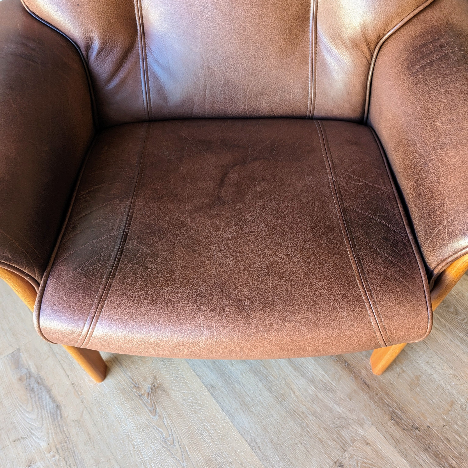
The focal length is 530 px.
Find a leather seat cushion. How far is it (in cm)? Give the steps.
Pixel: (236, 245)
Edges: (59, 248), (413, 242)
Span in pixels = sqrt((413 - 59)^2 + (248 - 242)^2) = 354 px
True span: about 52.0 cm
Distance = focal length * true span / span in pixels = 530 * 52.0 / 354 = 77.9 cm
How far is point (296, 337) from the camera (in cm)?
73.2
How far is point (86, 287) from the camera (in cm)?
74.5
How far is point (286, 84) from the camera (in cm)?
95.2
